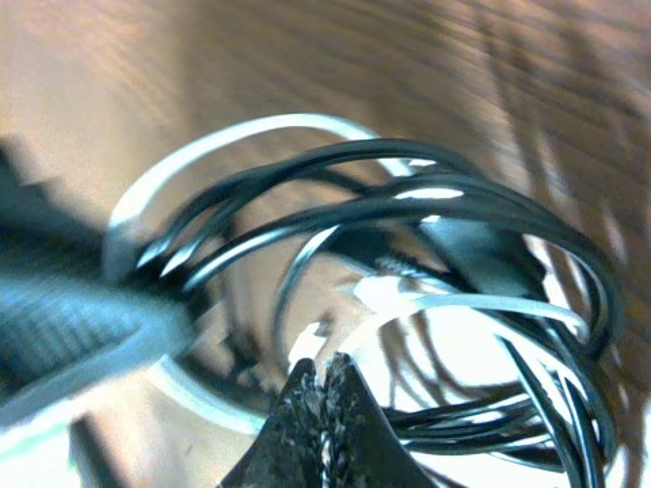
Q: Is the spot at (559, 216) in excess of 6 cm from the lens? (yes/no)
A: Yes.
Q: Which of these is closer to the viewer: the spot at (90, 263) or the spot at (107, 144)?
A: spot at (90, 263)
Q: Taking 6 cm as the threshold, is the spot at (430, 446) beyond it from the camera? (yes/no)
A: Yes.
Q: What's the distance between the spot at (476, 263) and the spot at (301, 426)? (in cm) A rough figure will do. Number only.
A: 8
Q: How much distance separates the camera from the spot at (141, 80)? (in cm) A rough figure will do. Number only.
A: 29
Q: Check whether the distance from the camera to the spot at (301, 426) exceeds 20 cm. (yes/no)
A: No.
